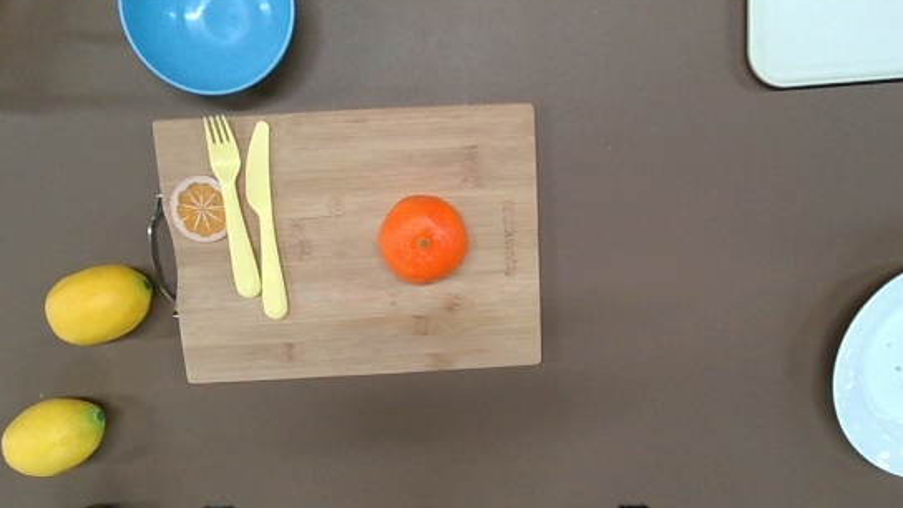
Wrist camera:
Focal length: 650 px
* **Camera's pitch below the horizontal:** 82°
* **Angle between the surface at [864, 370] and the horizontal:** 18°
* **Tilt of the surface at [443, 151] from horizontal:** 1°
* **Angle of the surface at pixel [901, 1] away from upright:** 89°
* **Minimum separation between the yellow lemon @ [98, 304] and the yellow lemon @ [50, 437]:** 6cm
